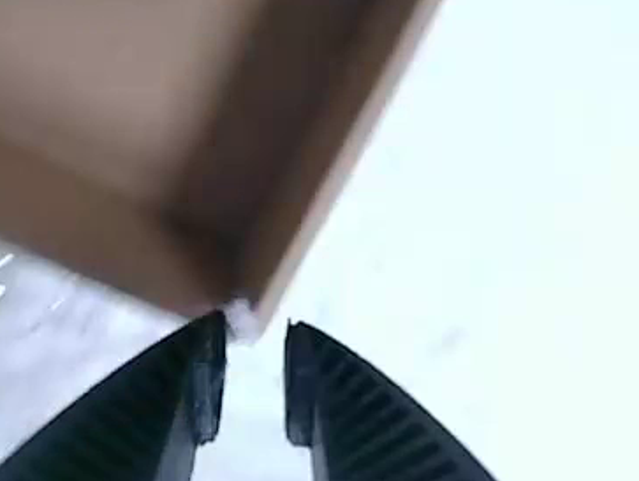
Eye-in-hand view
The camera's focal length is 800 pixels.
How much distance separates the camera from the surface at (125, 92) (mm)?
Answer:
206
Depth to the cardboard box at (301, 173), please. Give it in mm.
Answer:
197
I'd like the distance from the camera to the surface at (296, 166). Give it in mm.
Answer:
206
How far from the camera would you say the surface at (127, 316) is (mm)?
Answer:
227
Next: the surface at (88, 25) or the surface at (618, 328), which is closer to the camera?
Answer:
surface at (88, 25)
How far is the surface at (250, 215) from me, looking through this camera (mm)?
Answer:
219
